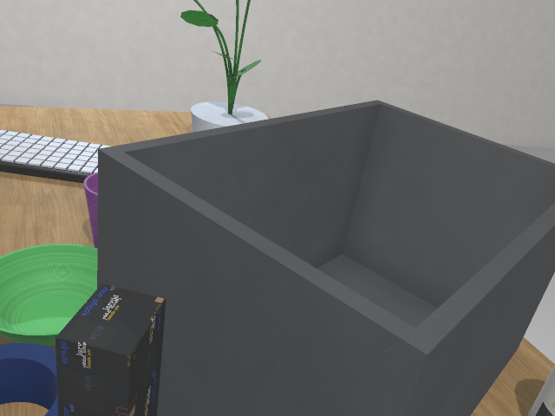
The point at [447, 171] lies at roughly 585 millimeters from the camera.
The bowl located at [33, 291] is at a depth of 542 millimeters.
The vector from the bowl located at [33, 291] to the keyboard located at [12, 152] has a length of 350 millimeters.
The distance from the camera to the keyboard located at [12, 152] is 806 millimeters.
